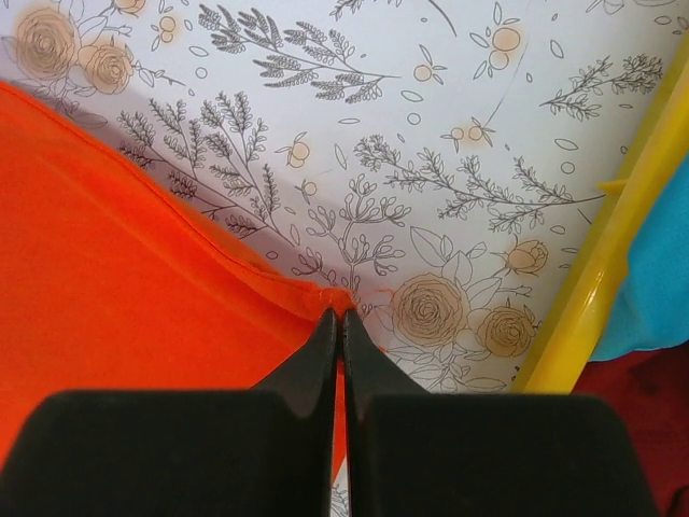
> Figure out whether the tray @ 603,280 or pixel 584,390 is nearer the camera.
tray @ 603,280
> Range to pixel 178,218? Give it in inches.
9
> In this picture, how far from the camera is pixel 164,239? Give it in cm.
23
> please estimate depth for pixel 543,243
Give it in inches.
8
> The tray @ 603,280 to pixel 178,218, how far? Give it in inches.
8
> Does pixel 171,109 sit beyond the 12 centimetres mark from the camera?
Yes.
